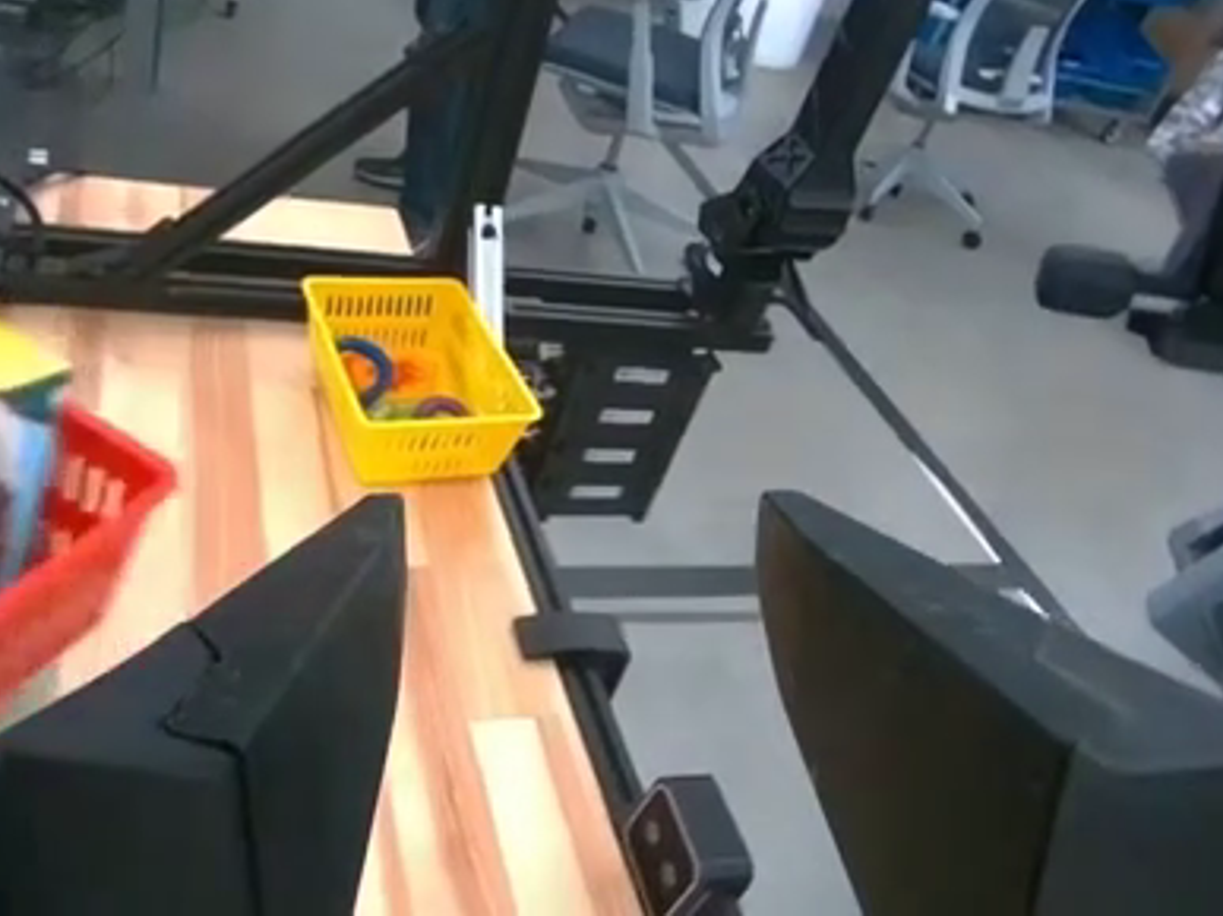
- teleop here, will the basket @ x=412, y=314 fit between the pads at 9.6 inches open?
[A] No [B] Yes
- [B] Yes
